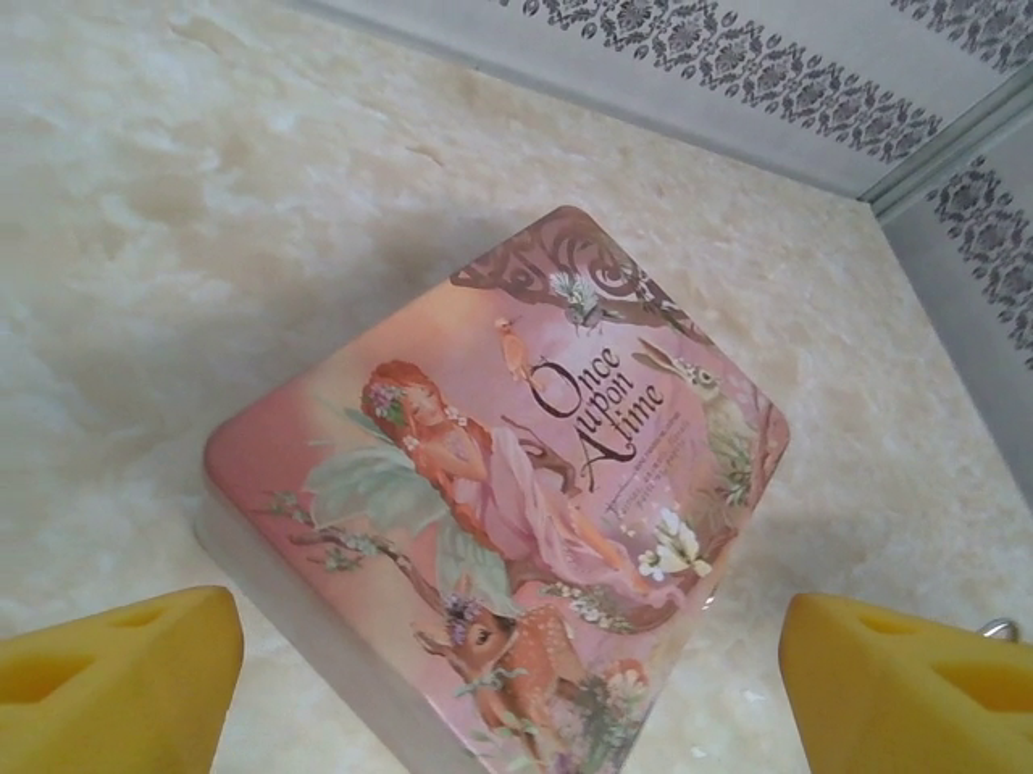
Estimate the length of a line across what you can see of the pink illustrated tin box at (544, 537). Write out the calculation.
Real size ≈ 17.6 cm
Endpoints: (358, 337), (669, 671)
Size in pixels = sqrt((669 - 358)^2 + (671 - 337)^2) = 456 px
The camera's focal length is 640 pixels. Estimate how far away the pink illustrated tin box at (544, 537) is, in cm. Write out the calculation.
Depth = focal length * real size / size in pixels = 640 * 17.6 / 456 = 24.7 cm
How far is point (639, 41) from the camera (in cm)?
57.5
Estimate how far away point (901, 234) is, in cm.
80.2
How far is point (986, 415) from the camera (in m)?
0.702
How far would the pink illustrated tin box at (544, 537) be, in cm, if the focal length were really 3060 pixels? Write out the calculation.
Depth = focal length * real size / size in pixels = 3060 * 17.6 / 456 = 118.1 cm
